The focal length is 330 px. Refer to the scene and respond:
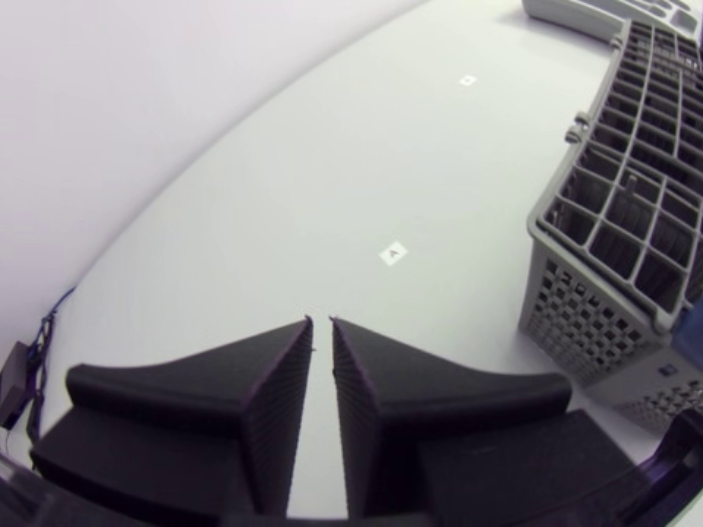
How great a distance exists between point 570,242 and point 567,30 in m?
0.45

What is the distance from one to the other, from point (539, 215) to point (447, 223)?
5.96 inches

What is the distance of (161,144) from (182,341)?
32.9 centimetres

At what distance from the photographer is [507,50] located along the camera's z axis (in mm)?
326

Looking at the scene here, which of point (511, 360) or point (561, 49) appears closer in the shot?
point (511, 360)

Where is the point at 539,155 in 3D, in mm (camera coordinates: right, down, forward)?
(165, -89, 244)

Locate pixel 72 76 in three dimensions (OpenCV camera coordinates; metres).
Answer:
(-0.389, -0.256, 0.284)

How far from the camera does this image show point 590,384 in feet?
0.48

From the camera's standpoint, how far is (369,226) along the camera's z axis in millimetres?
278

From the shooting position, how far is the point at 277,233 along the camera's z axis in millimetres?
317

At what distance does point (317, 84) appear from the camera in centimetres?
44.4

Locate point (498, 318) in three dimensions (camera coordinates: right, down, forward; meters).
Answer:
(0.097, 0.037, 0.202)

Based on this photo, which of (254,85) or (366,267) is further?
(254,85)

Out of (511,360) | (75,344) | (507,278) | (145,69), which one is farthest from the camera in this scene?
(75,344)

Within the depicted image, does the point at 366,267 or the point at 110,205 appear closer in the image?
the point at 366,267

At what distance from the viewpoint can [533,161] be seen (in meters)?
0.24

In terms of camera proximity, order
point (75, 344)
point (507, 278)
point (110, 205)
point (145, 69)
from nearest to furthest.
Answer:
point (507, 278) → point (145, 69) → point (75, 344) → point (110, 205)

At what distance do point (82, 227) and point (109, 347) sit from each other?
24.1cm

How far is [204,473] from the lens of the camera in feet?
0.10

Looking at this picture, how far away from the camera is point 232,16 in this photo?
1.207 feet

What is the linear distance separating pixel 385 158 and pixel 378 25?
38.3cm

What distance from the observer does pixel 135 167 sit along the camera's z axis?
0.43 metres

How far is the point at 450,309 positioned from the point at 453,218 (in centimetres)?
7.5
